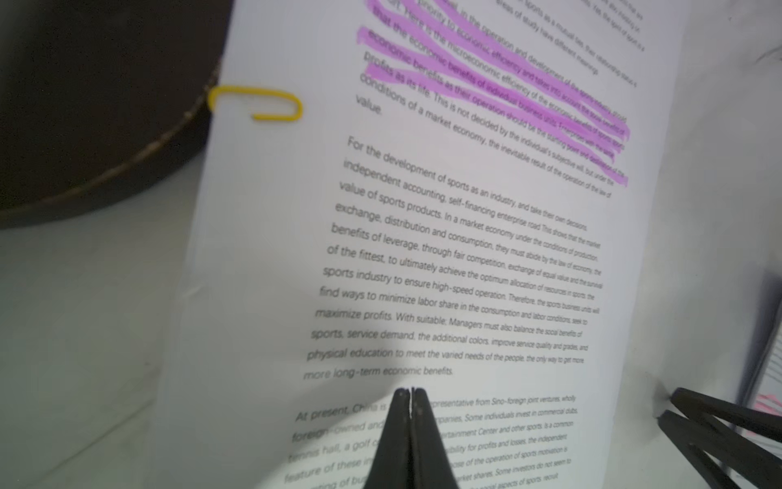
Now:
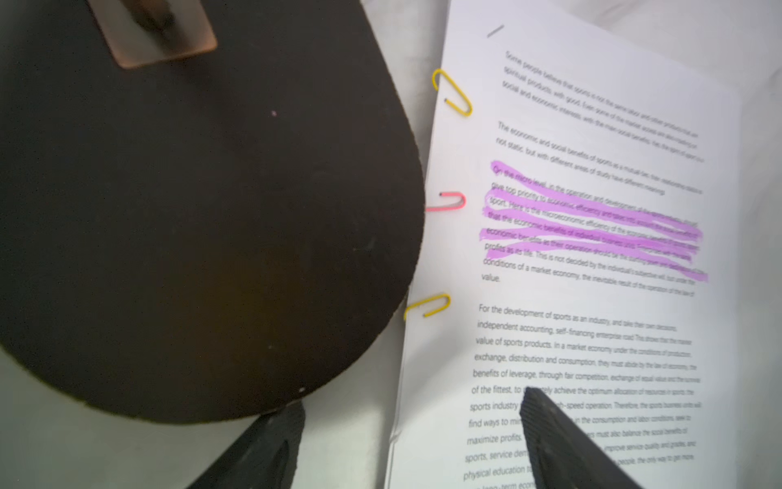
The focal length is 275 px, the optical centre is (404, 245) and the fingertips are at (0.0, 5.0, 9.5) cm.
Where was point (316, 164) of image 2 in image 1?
out of view
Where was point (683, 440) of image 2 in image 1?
[576, 343]
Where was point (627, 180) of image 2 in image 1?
[557, 41]
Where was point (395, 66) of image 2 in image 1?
out of view
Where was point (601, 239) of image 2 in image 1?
[518, 103]
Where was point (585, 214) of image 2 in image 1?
[502, 67]
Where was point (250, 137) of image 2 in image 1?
out of view
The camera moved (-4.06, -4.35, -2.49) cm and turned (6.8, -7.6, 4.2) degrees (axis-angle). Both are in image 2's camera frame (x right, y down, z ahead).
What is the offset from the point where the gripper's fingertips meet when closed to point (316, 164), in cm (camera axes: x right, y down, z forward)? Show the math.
In image 1: out of view, so can't triangulate
Estimated depth ≈ 8.6 cm
Right of the camera = (x - centre x) * depth / focal length = (316 - 404) * 8.6 / 275 = -2.8 cm
Down from the camera = (y - centre y) * depth / focal length = (164 - 245) * 8.6 / 275 = -2.5 cm
From the fingertips = (right, down, depth) - fingertips = (-2.8, -2.5, 8.6) - (0.0, 5.0, 9.5) = (-2.8, -7.5, -0.9) cm
Between the fingers? no
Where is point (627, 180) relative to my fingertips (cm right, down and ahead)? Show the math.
In image 1: (557, 41)
Lens distortion: small
Without the rotation = (557, 41) rotated by (-6.8, 7.6, -4.2) degrees = (579, 63)
Parallax in y = 63 - 180 = -117 px
Pixels from centre = 63 - 245 = -182 px
Depth = (focal length * move down - pixels from centre * move ahead) / parallax = (275 * (-4.35) - (-182) * (-2.49)) / (-117) = (-1196.25 - 453.18) / (-117) = -1649.43 / (-117) = 14.1 cm
Right of the camera = (x - centre x) * depth / focal length = (627 - 404) * 14.1 / 275 = 11.4 cm
Down from the camera = (y - centre y) * depth / focal length = (180 - 245) * 14.1 / 275 = -3.3 cm
From the fingertips = (right, down, depth) - fingertips = (11.4, -3.3, 14.1) - (0.0, 5.0, 9.5) = (11.4, -8.3, 4.6) cm
Between the fingers? no
